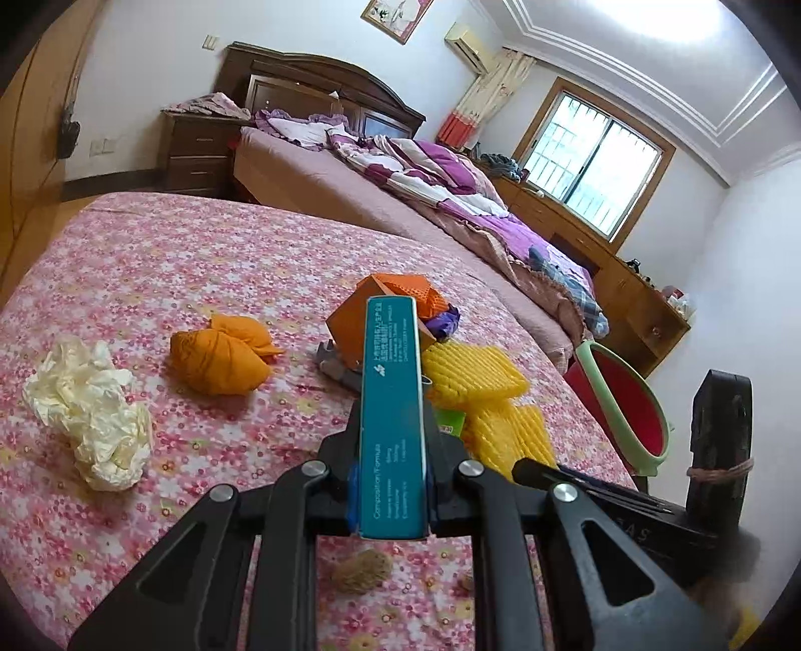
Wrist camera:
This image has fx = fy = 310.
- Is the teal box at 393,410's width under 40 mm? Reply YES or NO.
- YES
